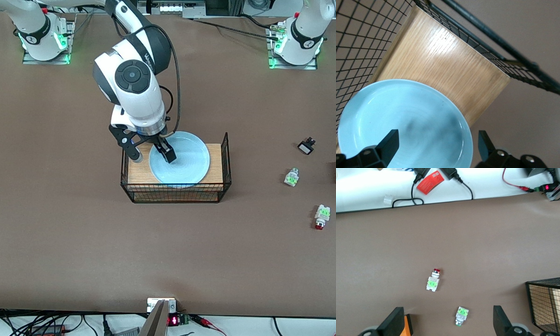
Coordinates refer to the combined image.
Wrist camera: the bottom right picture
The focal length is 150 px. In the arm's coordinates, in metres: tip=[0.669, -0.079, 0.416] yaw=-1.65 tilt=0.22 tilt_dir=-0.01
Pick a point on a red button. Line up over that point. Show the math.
Red button: at (437, 270)
Spot straight below the gripper: (458, 283)
Error right in the picture ≈ -0.081 m
Error up in the picture ≈ 0.050 m
Picture right, in the arm's axes = (cos(yaw), sin(yaw)) = (cos(-1.65), sin(-1.65)) = (-0.079, -0.997)
Picture up, in the arm's axes = (-sin(yaw), cos(yaw)) = (0.997, -0.079)
Move = error right · picture right + error up · picture up = -0.081 · (-0.079, -0.997) + 0.050 · (0.997, -0.079) = (0.056, 0.077) m
Target = tip + move = (0.669, -0.079) + (0.056, 0.077) = (0.725, -0.002) m
Length of the move = √(0.056² + 0.077²) = 0.095 m
Lined up already (within 0.02 m)? 0.095 ≥ 0.02, so no
